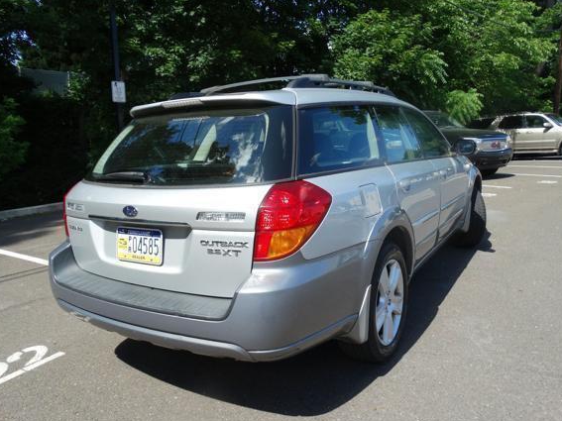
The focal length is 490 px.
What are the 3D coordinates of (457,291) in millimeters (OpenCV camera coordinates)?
(1569, 723, 4371)

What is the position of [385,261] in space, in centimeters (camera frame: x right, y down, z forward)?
(63, 30, 294)

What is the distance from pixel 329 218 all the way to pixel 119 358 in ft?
5.91

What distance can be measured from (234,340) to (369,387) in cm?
102

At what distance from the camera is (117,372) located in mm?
3057

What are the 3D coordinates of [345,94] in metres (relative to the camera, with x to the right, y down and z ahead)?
(0.43, -0.77, 3.23)

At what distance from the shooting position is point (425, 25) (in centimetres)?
1532

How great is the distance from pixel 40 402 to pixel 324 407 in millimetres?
1604

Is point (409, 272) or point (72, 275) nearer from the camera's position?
point (72, 275)

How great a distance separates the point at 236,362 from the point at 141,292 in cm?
93

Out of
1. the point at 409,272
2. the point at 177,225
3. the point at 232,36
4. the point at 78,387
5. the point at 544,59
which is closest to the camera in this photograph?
the point at 177,225

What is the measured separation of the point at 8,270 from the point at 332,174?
427cm

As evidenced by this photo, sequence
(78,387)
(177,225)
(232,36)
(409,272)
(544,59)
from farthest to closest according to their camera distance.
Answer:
(544,59) > (232,36) > (409,272) > (78,387) > (177,225)

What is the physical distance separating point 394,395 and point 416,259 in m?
1.21

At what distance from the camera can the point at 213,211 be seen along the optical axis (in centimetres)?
234

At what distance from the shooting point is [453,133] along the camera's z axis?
11.6 meters

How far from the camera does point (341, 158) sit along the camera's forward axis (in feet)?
9.33

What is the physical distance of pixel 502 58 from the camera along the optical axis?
17647 millimetres

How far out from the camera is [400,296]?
3.27 m

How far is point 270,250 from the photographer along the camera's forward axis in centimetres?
228

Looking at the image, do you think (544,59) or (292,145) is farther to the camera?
(544,59)

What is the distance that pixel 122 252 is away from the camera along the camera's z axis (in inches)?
106
